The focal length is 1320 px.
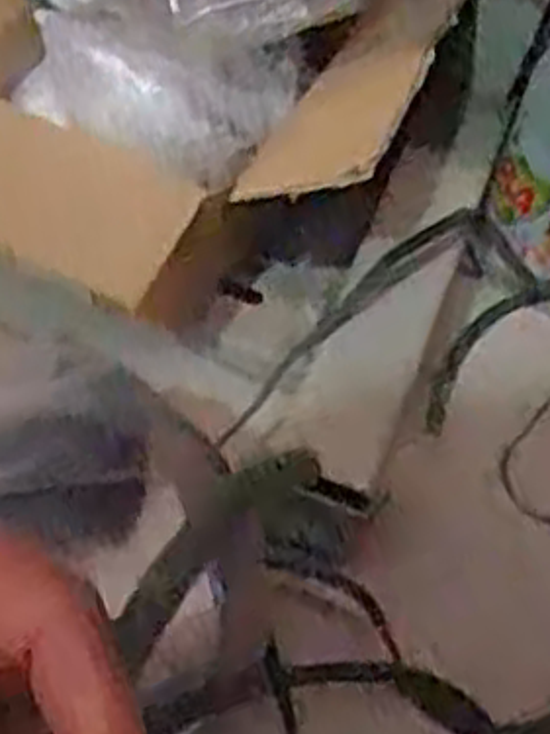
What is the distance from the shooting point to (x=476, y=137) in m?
0.734

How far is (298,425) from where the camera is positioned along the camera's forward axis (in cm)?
66.5

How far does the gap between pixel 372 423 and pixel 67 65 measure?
232 mm

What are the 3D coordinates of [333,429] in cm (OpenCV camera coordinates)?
(2.8, 3.0, 66.5)

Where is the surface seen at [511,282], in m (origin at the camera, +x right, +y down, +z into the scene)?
(0.135, -0.049, 0.774)

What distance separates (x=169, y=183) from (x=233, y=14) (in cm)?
8.7

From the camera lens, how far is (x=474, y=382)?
739mm

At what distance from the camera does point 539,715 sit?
65.9cm

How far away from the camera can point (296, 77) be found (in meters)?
0.682

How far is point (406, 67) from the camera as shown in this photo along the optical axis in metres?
0.613

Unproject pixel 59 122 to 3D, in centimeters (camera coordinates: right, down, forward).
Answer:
(-10.5, -12.0, 63.5)

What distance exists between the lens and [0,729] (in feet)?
0.760

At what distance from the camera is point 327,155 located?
589mm

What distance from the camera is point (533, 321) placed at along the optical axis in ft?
2.530
